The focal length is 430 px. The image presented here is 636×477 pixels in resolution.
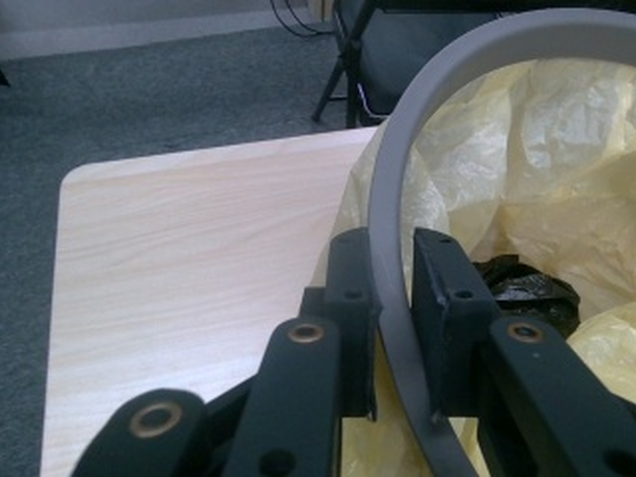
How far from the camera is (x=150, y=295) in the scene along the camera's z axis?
0.378m

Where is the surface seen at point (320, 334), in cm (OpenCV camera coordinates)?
(0.1, 1.6, 7.0)

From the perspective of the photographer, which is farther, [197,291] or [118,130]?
[118,130]

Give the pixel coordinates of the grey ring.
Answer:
[390, 247]

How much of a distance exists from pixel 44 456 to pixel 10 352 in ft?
2.683

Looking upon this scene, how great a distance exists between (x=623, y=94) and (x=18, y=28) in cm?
172.5

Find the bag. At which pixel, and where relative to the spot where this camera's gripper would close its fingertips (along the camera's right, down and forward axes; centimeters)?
(615, 199), offset (13.4, -2.7, 9.6)

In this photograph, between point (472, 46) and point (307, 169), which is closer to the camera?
point (472, 46)

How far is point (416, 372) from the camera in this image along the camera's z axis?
8.6cm

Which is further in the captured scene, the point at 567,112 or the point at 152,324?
the point at 152,324

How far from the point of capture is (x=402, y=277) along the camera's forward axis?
9.6cm

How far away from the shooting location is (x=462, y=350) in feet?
0.245

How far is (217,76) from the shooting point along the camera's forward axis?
138.2 cm

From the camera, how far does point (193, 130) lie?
128.1 cm

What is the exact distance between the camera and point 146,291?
380 mm

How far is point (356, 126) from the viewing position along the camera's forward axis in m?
0.902

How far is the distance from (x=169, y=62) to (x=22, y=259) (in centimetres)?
72.9

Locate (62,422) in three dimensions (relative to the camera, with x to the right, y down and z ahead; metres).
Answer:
(-0.188, 0.136, 0.331)

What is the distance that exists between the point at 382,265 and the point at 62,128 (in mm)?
1418
